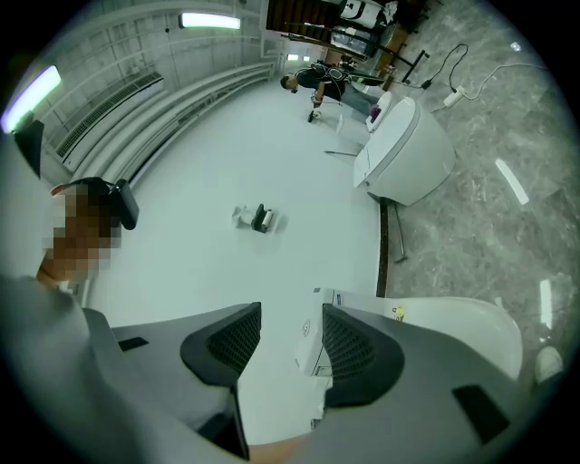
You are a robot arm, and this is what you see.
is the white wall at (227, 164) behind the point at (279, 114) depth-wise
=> No
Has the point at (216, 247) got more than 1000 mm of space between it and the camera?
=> No
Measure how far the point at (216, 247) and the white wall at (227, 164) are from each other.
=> About 749 mm
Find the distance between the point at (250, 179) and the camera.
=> About 1048 mm
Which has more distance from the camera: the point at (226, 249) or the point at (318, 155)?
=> The point at (318, 155)
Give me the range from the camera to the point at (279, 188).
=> About 1058 mm
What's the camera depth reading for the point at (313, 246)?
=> About 931 mm
